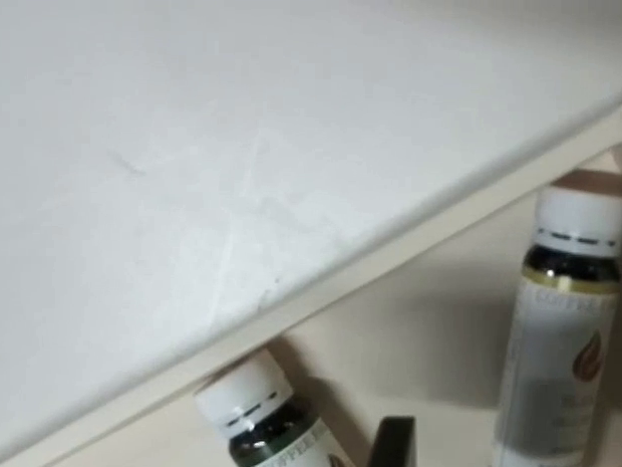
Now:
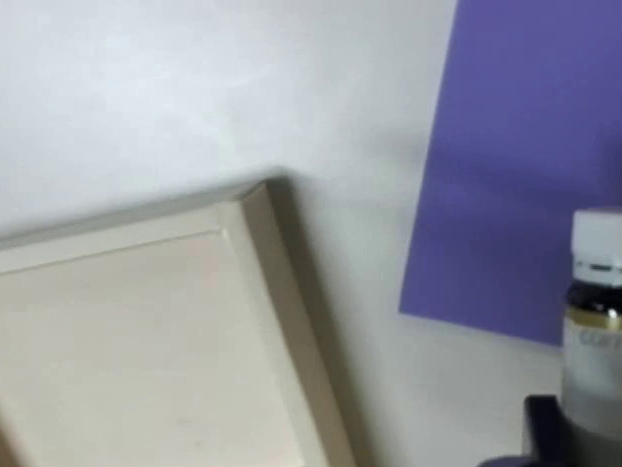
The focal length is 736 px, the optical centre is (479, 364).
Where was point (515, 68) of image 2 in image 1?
out of view
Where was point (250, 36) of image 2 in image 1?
out of view
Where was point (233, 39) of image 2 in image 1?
out of view
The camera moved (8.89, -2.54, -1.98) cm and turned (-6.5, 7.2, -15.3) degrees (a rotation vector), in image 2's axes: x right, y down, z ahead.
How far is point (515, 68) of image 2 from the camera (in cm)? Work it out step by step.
In image 1: out of view, so can't triangulate
Depth by eye ≈ 18.5 cm
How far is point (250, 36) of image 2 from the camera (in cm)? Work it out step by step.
In image 1: out of view, so can't triangulate
Depth by eye ≈ 18.2 cm
